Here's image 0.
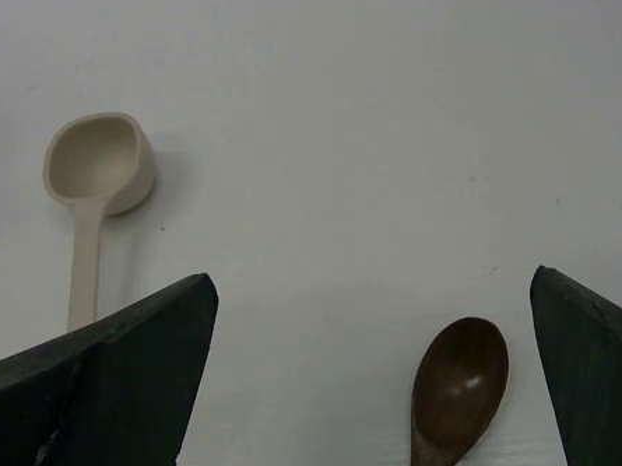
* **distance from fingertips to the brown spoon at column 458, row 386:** 8 cm
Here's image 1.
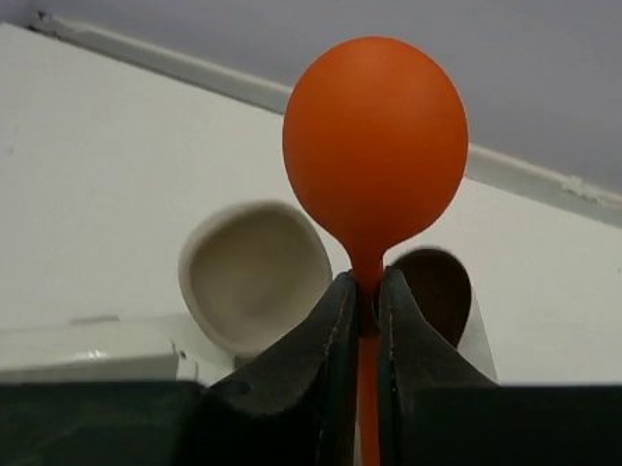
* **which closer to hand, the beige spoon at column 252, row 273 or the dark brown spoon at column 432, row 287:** the dark brown spoon
